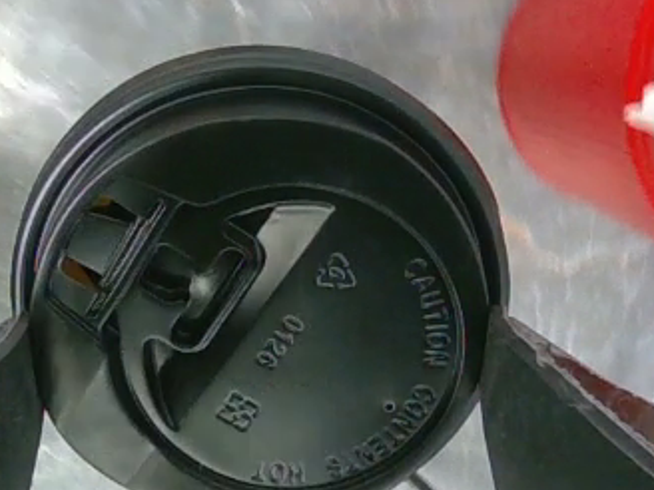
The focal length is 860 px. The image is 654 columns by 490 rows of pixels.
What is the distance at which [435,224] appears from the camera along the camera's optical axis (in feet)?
0.459

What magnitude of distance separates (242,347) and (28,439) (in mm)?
37

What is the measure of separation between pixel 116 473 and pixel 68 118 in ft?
0.705

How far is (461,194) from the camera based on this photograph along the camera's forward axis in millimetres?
144

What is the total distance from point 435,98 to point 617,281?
10.6 centimetres

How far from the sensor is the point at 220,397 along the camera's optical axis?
145 millimetres

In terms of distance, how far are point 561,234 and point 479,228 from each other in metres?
0.215

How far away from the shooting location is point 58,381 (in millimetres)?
142

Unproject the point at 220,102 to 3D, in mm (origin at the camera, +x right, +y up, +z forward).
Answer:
(-17, 22, 135)

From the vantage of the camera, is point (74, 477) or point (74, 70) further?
point (74, 477)

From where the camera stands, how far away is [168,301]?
0.139 m

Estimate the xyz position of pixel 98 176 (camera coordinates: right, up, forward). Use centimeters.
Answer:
(-3.6, 1.1, 13.3)

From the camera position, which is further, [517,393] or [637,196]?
[637,196]

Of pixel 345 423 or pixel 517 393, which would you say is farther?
pixel 345 423

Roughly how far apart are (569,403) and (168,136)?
0.069 m

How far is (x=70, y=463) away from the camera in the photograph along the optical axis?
367mm

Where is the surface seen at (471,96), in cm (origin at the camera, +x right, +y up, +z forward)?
(5.5, 5.7, 33.7)

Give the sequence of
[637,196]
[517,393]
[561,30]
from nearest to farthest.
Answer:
1. [517,393]
2. [637,196]
3. [561,30]

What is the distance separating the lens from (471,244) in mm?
143

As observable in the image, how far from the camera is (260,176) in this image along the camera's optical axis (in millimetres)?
134

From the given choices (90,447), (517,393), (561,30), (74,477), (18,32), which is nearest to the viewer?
(517,393)

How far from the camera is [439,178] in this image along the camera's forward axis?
14.1cm

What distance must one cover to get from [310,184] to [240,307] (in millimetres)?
24
